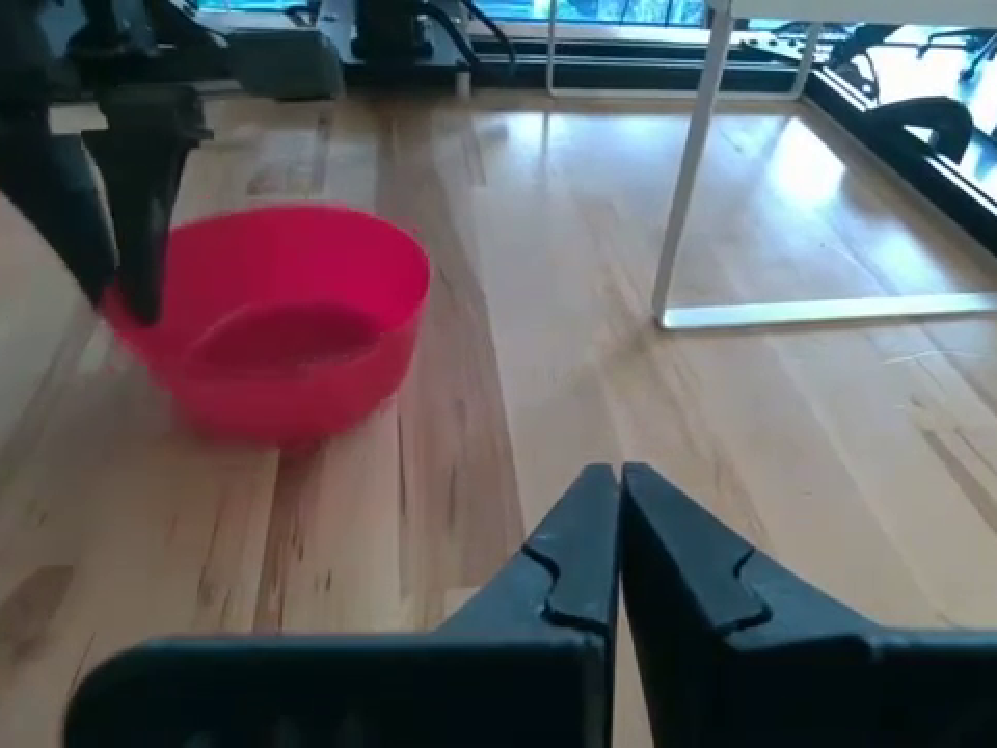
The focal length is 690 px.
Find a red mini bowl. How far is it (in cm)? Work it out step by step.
Pixel: (277, 350)
Edge pixels: (178, 406), (383, 221)
Size in pixels = sqrt((383 - 178)^2 + (406 - 221)^2) = 276 px
Real size: about 11.1 cm
Depth = focal length * real size / size in pixels = 690 * 11.1 / 276 = 27.8 cm
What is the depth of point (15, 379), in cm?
27.6
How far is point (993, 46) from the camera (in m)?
3.246
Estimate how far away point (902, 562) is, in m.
0.244
